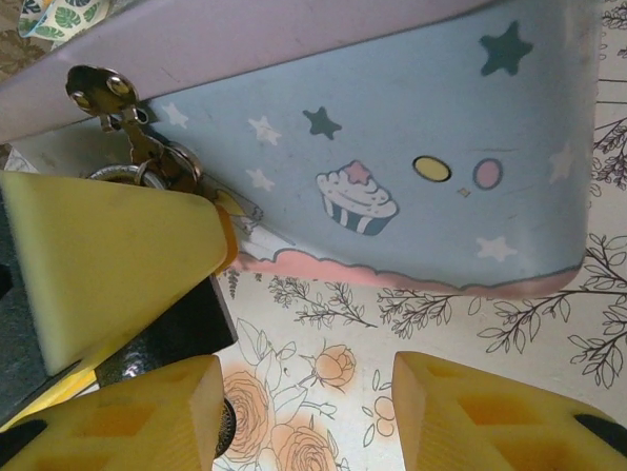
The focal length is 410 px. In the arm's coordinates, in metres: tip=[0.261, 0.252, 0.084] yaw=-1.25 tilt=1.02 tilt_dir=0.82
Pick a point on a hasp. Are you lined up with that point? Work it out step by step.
Hasp: at (104, 91)
Where the gripper would land if lowered straight down: (426, 379)
Error right in the image ≈ -0.016 m
Error up in the image ≈ 0.055 m
Image right, in the arm's axes = (cos(yaw), sin(yaw)) = (cos(-1.25), sin(-1.25)) = (0.315, -0.949)
Image up, in the arm's axes = (-sin(yaw), cos(yaw)) = (0.949, 0.315)
Move = error right × image right + error up × image up = -0.016 × (0.315, -0.949) + 0.055 × (0.949, 0.315) = (0.047, 0.033) m
Target = tip + move = (0.261, 0.252) + (0.047, 0.033) = (0.308, 0.285) m
Distance to move = √(0.047² + 0.033²) = 0.057 m
Lined up (within 0.02 m)? 0.057 ≥ 0.02, so no
